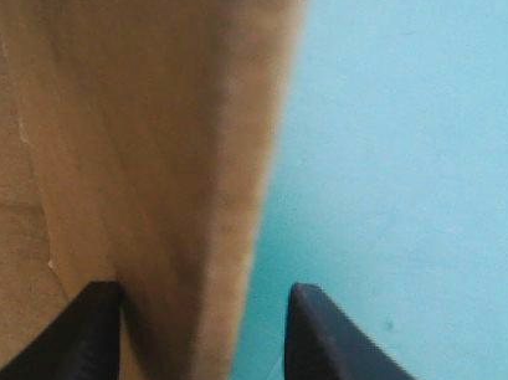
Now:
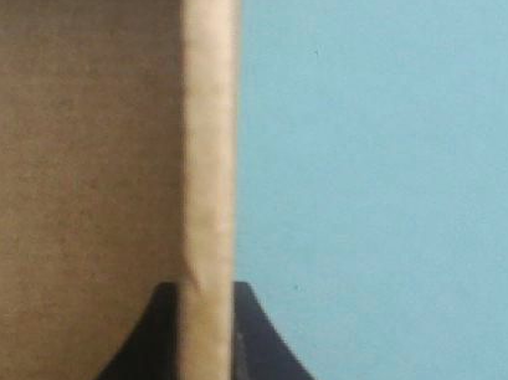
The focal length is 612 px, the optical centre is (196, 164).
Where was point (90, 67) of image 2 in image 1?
out of view
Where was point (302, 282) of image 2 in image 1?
[381, 316]
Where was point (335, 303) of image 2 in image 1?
[440, 355]
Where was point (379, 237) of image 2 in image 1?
out of view
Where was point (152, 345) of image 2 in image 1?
on the gripper
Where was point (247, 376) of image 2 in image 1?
on the gripper
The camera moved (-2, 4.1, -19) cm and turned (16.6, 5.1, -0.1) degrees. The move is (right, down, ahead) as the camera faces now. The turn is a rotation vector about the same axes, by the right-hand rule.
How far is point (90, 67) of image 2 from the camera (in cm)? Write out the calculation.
In image 1: out of view, so can't triangulate
Depth ≈ 16.9 cm
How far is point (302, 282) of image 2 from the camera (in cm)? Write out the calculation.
In image 1: (381, 316)
Lens distortion: small
Without the rotation = (381, 316) rotated by (-16.6, -5.1, 0.1) degrees = (341, 519)
Parallax in y = 519 - 282 = 237 px
Pixels from centre = 519 - 164 = 355 px
Depth = (focal length * move down - pixels from centre * move ahead) / parallax = (612 * 4.1 - 355 * (-19)) / 237 = (2509.2 - (-6745)) / 237 = 9254.2 / 237 = 39.0 cm
